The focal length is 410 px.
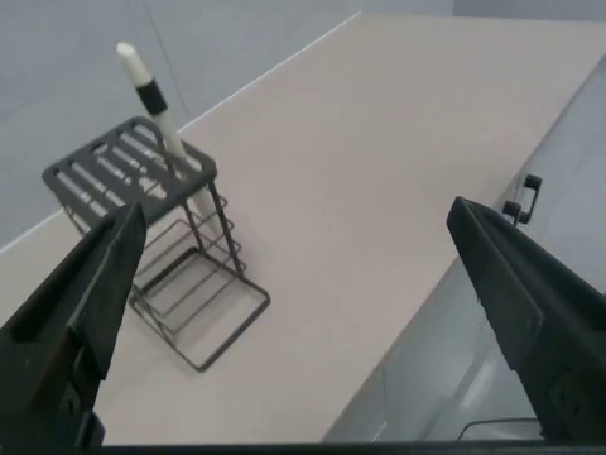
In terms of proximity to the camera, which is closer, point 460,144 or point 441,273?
point 441,273

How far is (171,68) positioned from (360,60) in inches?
16.36

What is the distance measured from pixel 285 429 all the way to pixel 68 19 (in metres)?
0.667

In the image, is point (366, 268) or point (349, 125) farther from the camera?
point (349, 125)

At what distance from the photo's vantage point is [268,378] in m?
0.409

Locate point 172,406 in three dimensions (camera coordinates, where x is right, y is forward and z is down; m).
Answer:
(-0.130, 0.398, 0.178)

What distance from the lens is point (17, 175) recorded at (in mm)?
638

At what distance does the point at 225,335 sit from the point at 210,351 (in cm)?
2.4

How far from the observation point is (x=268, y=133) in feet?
2.488

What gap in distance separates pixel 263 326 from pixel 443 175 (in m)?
0.338

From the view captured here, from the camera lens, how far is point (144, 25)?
71.1 centimetres

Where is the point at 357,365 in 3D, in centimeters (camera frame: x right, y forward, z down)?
(5.3, 40.8, 13.6)

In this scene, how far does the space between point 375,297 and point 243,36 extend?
0.677m

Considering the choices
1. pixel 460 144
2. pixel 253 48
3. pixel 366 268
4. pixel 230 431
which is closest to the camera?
pixel 230 431

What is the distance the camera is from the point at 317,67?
0.933m

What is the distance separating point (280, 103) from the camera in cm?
83.8

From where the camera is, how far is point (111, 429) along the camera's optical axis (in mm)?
385

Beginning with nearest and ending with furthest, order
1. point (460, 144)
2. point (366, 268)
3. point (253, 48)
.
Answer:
point (366, 268), point (460, 144), point (253, 48)

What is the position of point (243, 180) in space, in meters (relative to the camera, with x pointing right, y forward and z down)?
(-0.098, 0.662, -0.076)

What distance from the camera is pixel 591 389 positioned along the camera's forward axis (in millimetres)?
74

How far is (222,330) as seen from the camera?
1.497 ft

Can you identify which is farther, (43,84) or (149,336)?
(43,84)

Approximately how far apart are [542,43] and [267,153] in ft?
1.977
